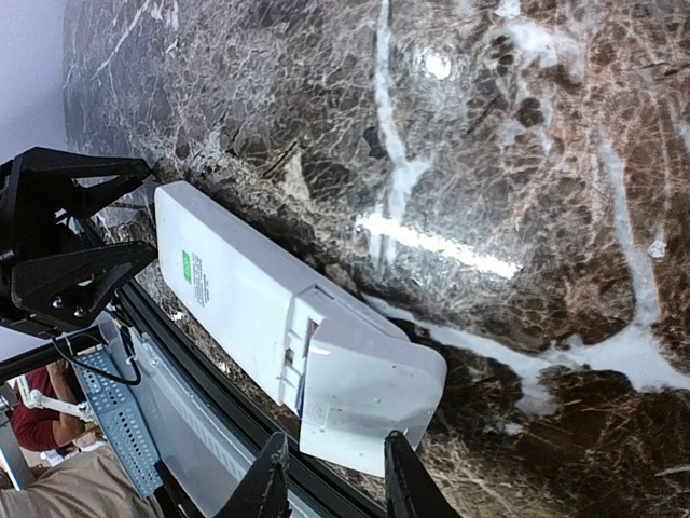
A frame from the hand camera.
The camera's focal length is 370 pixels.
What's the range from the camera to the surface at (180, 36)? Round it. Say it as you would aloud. Fourteen centimetres
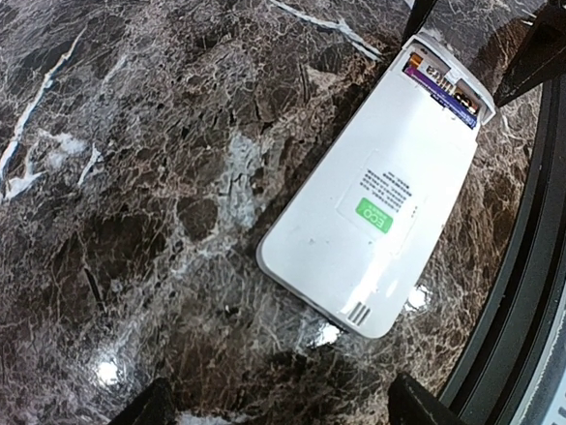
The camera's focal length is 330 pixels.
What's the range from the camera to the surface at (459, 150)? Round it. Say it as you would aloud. Thirteen centimetres
